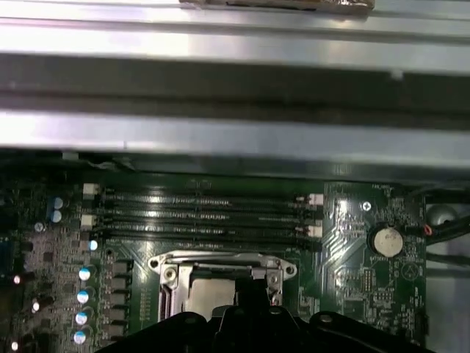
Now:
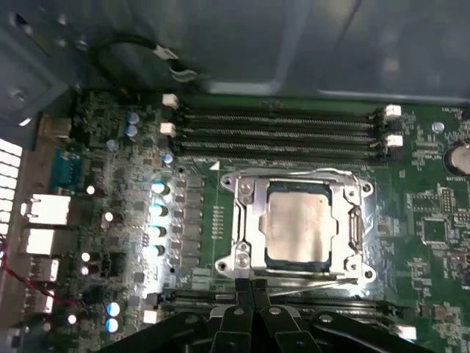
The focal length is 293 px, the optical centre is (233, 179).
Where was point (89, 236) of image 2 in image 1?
[22, 318]
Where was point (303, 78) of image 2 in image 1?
[224, 168]
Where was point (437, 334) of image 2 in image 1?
out of view
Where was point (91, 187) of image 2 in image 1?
[17, 277]
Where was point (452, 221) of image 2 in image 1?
[371, 300]
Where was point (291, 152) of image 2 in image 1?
[218, 234]
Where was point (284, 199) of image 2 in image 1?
[207, 285]
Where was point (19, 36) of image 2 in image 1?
out of view
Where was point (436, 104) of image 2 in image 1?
[367, 182]
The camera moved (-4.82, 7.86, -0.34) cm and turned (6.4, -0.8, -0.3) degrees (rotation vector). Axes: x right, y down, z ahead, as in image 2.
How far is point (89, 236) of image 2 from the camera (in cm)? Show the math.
Same point in image 1: (22, 318)
Lens distortion: small
With the camera's turn undone = (22, 318) rotated by (-6.4, 0.8, 0.3) degrees = (14, 358)
Disparity in y = 358 - 236 = 122 px
Pixels from centre = 358 - 179 = 179 px
Depth = (focal length · move down - pixels from centre · move ahead) / disparity = (293 · 7.86 - 179 · (-0.34)) / 122 = (2302.98 - (-60.86)) / 122 = 2363.84 / 122 = 19.4 cm
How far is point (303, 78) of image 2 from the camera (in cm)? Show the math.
Same point in image 1: (224, 168)
Lens distortion: small
With the camera's turn undone = (224, 168) rotated by (-6.4, 0.8, 0.3) degrees = (228, 201)
Disparity in y = 201 - 78 = 123 px
Pixels from centre = 201 - 179 = 22 px
Depth = (focal length · move down - pixels from centre · move ahead) / disparity = (293 · 7.86 - 22 · (-0.34)) / 123 = (2302.98 - (-7.48)) / 123 = 2310.46 / 123 = 18.8 cm
